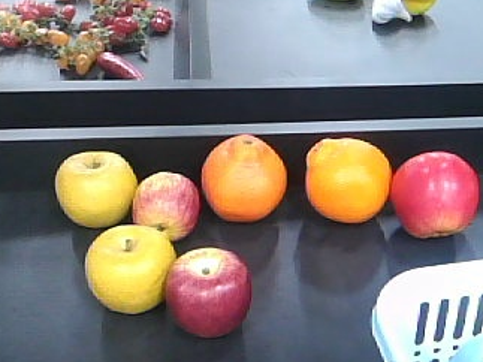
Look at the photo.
Operator: Suppose I mirror this picture across its vertical axis. Would the yellow apple then appear on the right or left?
Robot: right
Operator: If I poke the yellow apple on its left side, will it slide toward the centre of the photo?
Robot: yes
